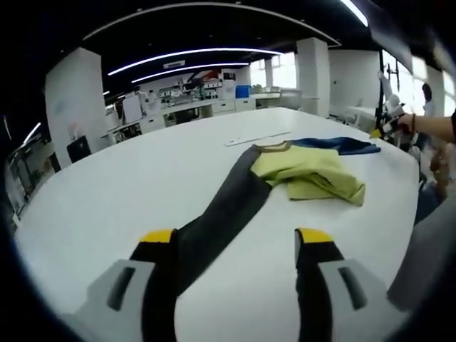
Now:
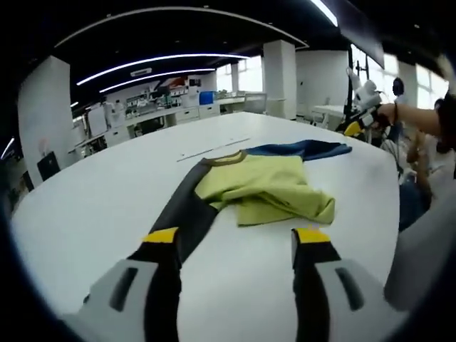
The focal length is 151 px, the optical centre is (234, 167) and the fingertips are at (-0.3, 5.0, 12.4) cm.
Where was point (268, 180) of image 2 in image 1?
[316, 164]
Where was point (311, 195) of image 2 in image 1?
[348, 179]
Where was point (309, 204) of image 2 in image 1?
[346, 187]
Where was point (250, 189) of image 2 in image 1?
[302, 169]
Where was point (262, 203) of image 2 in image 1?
[309, 183]
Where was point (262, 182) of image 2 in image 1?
[312, 164]
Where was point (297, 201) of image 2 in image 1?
[338, 183]
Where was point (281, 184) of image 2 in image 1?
[327, 168]
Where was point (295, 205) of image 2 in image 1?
[336, 186]
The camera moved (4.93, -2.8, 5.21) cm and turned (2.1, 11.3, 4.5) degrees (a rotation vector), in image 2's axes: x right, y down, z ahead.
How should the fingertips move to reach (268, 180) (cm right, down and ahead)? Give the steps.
In image 1: (316, 164)
Lens distortion: too large to triangulate
Estimated depth ≈ 23.9 cm
Right of the camera = (x - centre x) * depth / focal length = (268 - 234) * 23.9 / 151 = 5.4 cm
Down from the camera = (y - centre y) * depth / focal length = (180 - 167) * 23.9 / 151 = 2.1 cm
Offset = (right, down, depth) - fingertips = (5.4, 2.1, 23.9) - (-0.3, 5.0, 12.4) = (5.7, -2.9, 11.5) cm
Would the fingertips close on that exact spot? no
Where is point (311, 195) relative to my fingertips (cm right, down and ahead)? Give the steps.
In image 1: (348, 179)
Lens distortion: too large to triangulate
Estimated depth ≈ 20.5 cm
Right of the camera ≈ 11.6 cm
Down from the camera ≈ 4.2 cm
Offset = (right, down, depth) - fingertips = (11.6, 4.2, 20.5) - (-0.3, 5.0, 12.4) = (11.9, -0.8, 8.1) cm
Would the fingertips close on that exact spot? no
